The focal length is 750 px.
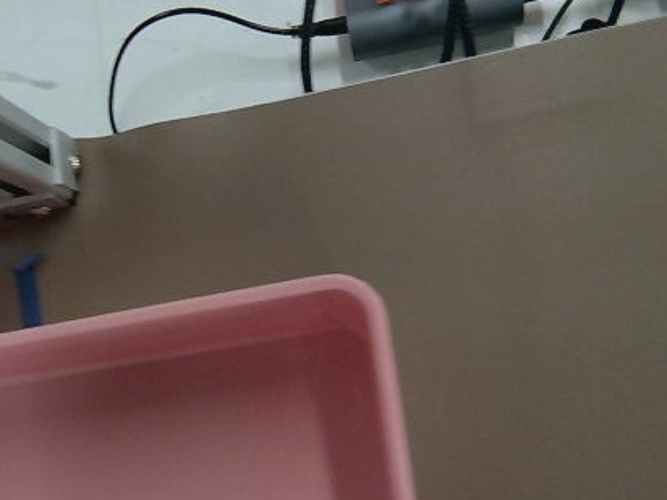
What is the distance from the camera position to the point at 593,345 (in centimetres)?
31.0

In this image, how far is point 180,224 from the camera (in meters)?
0.333

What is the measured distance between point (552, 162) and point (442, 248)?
5.8 cm

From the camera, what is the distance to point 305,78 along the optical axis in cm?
36.1

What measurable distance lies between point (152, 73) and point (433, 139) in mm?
212

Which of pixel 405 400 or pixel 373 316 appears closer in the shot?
pixel 373 316

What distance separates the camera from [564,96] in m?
0.326

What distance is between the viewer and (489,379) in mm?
312

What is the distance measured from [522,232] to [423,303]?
0.165 ft

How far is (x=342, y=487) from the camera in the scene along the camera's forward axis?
12.18 inches

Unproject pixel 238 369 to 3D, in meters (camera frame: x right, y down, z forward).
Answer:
(-0.041, 0.052, 0.320)

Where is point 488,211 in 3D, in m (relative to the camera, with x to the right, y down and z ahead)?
(0.064, -0.016, 0.322)

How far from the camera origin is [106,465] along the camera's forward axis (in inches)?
12.58

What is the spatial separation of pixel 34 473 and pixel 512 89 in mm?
267

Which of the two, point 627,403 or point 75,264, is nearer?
point 627,403

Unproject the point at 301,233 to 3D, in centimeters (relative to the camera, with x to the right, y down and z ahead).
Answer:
(-1.4, -0.7, 32.7)

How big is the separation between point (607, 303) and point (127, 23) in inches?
13.06

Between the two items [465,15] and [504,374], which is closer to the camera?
[504,374]

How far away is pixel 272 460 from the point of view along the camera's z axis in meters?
0.313

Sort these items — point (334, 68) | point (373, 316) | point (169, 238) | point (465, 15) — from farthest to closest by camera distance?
1. point (334, 68)
2. point (465, 15)
3. point (169, 238)
4. point (373, 316)

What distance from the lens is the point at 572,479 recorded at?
30.4 centimetres

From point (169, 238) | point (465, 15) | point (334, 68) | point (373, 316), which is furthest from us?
point (334, 68)

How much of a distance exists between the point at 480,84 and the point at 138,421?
0.682 ft
